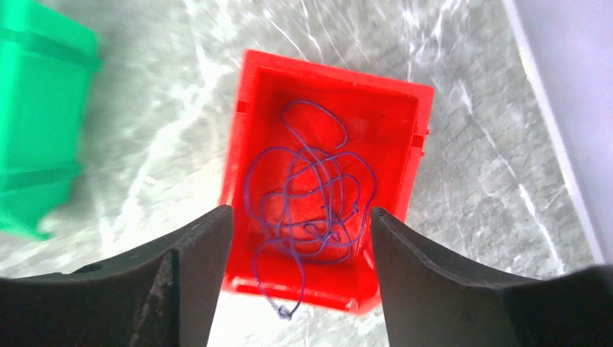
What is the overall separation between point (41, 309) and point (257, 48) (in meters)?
0.251

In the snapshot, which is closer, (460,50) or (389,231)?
(389,231)

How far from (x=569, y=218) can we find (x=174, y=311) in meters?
0.341

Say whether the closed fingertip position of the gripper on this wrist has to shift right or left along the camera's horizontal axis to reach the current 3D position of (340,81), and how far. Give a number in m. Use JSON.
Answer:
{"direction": "right", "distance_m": 0.023}

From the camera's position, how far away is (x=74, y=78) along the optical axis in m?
0.239

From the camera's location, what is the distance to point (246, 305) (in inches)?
11.29

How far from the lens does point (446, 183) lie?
0.280m

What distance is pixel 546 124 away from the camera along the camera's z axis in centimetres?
27.8

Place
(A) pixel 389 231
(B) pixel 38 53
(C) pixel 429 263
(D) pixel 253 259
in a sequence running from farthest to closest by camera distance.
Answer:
(D) pixel 253 259
(B) pixel 38 53
(A) pixel 389 231
(C) pixel 429 263

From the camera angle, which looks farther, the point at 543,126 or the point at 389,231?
the point at 543,126

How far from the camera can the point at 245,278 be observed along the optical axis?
24.0 centimetres

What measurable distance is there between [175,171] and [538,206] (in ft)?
1.079

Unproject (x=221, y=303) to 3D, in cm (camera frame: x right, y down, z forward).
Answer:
(-8.3, 12.1, 28.6)

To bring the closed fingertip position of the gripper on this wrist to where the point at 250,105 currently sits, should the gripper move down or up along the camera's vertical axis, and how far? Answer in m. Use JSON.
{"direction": "up", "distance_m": 0.060}

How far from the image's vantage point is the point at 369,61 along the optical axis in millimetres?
268

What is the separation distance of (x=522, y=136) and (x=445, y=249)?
0.245 meters

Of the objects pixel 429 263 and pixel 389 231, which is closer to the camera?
pixel 429 263

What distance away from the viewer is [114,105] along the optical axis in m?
0.266

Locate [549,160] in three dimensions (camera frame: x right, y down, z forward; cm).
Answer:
(21.5, -1.1, 28.0)

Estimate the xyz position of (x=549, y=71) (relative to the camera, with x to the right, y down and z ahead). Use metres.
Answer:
(0.211, -0.090, 0.277)

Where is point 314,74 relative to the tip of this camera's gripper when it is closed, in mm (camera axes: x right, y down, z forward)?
(7, -78, 42)

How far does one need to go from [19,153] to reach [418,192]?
0.299m

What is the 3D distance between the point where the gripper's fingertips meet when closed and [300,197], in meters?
0.124

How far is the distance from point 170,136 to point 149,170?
3.5 cm

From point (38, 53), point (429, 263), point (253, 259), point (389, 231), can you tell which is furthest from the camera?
point (253, 259)

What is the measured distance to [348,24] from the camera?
264mm

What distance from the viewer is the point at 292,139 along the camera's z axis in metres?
0.268
